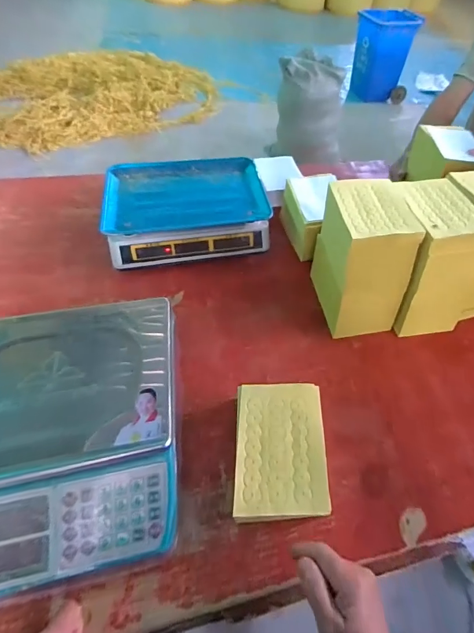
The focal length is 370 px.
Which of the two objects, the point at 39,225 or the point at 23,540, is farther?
the point at 39,225

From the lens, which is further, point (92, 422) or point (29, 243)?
point (29, 243)

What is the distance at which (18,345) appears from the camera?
0.59 meters

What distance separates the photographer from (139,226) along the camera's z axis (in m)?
0.73

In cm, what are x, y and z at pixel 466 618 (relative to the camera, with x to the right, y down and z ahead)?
(66.4, 82.7, 117.8)

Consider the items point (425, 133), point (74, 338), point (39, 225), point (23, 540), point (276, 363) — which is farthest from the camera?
point (39, 225)

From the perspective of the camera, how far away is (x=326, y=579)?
1.434 ft

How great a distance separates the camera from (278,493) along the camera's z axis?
1.676 feet

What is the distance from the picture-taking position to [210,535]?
0.54m

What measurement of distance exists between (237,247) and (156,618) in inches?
21.37

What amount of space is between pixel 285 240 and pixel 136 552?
1.875ft

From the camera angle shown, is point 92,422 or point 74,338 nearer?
point 92,422

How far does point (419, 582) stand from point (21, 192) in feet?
4.82

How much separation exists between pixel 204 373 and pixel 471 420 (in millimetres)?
434

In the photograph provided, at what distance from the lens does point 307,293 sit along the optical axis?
73.0cm

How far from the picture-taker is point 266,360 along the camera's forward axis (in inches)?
26.27

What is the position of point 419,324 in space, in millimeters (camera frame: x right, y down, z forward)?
(333, 9, 651)

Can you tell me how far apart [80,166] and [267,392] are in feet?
7.58

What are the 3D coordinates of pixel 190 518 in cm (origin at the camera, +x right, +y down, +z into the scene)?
(-5.1, 24.4, 55.5)

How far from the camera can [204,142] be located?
8.040 ft

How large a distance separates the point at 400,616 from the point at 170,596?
36.76 inches

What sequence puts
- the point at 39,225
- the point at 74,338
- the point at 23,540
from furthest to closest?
the point at 39,225 → the point at 74,338 → the point at 23,540

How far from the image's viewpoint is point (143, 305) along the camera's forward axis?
612 millimetres
